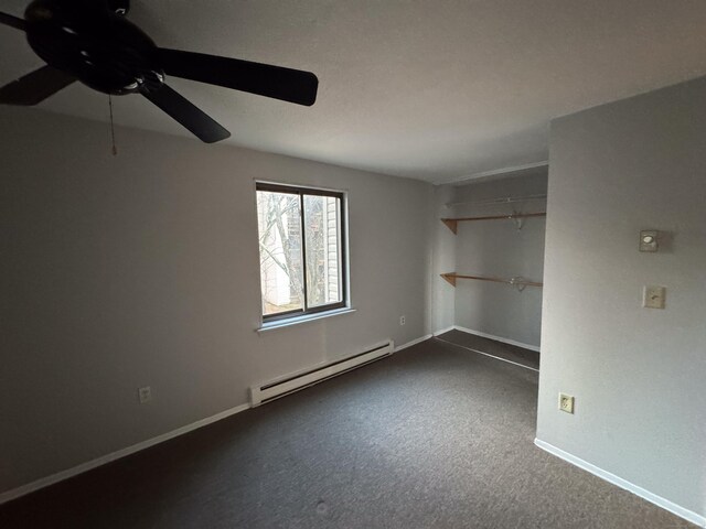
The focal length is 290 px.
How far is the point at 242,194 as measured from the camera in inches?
93.2

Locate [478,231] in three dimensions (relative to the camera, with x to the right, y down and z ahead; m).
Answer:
(1.76, -0.46, 4.09)

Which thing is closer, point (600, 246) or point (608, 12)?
point (608, 12)

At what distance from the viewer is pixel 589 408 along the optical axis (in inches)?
69.2

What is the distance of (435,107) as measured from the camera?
1653mm

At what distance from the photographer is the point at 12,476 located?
5.29ft

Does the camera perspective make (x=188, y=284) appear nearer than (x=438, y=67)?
No

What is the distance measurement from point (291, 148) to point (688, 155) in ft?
7.80

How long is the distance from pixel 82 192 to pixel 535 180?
13.9 ft

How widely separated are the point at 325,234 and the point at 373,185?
0.80 m

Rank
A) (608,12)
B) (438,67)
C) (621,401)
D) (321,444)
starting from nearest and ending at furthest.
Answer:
(608,12)
(438,67)
(621,401)
(321,444)

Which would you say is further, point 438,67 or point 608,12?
point 438,67

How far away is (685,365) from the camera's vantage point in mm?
1445

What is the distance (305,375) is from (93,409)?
151 cm

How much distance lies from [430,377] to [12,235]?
3.26 metres

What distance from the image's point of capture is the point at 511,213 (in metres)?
3.72

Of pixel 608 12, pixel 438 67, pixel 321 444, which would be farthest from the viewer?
pixel 321 444

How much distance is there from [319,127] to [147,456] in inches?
97.4

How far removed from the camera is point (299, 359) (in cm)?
277

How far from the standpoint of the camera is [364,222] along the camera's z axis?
10.6 ft

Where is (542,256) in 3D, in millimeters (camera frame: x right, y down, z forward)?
(2243, -98, 3445)

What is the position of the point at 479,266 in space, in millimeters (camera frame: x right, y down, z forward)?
(1781, 23, 4098)

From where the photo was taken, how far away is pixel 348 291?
3.18 m
